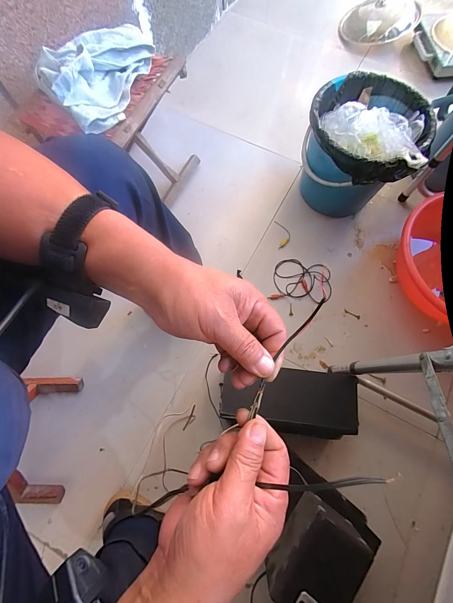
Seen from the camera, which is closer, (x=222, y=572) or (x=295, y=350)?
(x=222, y=572)

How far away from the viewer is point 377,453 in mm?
650

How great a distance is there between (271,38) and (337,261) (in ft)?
2.943

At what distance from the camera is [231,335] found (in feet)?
0.698

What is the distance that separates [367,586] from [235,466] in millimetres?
667

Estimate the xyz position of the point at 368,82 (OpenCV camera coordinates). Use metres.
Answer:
(0.330, -0.511, 0.645)

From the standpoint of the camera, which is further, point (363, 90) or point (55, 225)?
point (363, 90)

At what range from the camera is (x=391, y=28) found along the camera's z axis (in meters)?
0.923

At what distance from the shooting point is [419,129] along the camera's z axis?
0.624 m

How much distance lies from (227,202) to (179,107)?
43.2 cm

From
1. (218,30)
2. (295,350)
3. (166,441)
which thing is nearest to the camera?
(166,441)

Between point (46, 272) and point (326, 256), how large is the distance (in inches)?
27.52

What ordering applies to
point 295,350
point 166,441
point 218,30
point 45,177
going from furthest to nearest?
point 218,30
point 295,350
point 166,441
point 45,177

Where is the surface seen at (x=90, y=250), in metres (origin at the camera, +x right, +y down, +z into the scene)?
(-0.112, -0.042, 0.228)

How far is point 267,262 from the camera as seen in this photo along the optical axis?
2.590 ft

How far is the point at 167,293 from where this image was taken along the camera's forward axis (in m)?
0.219

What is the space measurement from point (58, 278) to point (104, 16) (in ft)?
2.779

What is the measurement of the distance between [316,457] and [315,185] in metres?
0.675

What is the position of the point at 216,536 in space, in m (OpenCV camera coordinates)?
(-0.006, 0.147, 0.173)

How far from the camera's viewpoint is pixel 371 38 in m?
0.955

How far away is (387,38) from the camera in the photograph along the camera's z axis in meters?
0.938

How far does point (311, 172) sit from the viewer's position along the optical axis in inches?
28.28
